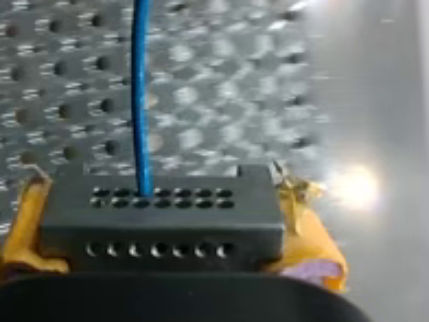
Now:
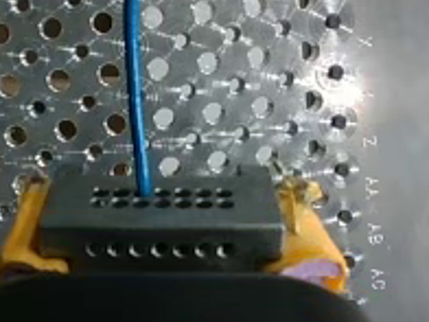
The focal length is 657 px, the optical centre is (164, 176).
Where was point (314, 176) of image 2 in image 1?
hidden
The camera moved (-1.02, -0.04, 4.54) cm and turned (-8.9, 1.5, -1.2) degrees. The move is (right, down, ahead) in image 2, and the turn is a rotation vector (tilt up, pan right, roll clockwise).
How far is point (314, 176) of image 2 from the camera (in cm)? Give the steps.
Match in image 1: hidden, so can't triangulate
Depth by eye ~ 28.8 cm
